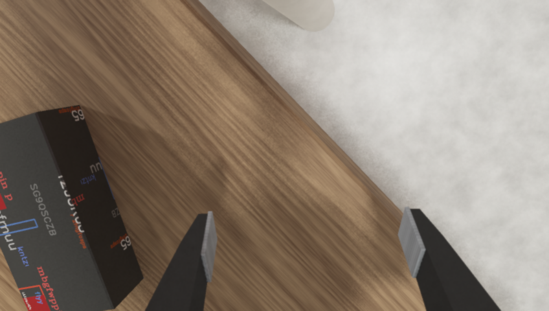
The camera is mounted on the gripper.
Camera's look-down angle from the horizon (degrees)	72
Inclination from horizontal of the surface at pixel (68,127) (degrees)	90
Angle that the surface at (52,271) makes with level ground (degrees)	0
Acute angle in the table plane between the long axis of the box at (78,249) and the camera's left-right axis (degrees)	74
